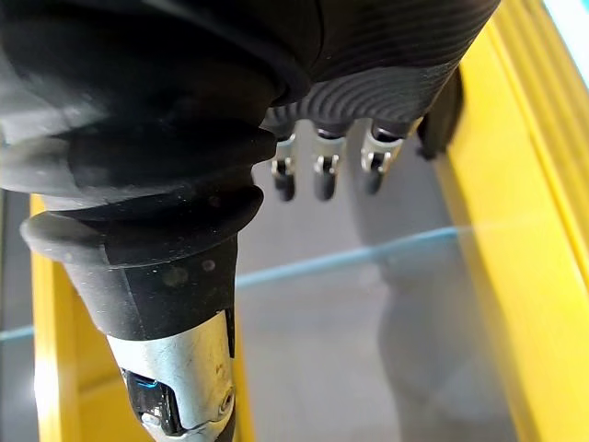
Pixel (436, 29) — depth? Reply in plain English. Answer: Relative to the camera, pixel (436, 29) sits at a depth of 2.9 in.
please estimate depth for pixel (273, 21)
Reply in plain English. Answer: The photo places pixel (273, 21) at a depth of 2.0 in.
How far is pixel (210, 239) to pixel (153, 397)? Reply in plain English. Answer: Pixel (210, 239) and pixel (153, 397) are 2.2 in apart.
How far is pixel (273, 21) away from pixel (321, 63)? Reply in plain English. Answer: Measured in 3D, the distance from pixel (273, 21) to pixel (321, 63) is 1.2 in.
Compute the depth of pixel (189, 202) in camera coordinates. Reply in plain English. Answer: Pixel (189, 202) has a depth from the camera of 2.6 in.
